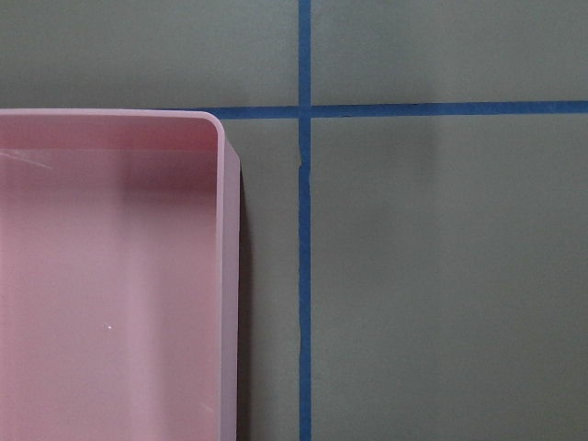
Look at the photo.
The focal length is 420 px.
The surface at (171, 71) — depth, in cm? Looks like 36.3 cm.
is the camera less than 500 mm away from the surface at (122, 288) yes
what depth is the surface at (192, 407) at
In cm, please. The camera is 36.9 cm from the surface at (192, 407).
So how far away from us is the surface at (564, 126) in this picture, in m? Depth: 0.348 m.
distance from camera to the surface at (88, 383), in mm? It's roughly 373 mm from the lens.
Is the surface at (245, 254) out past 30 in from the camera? no
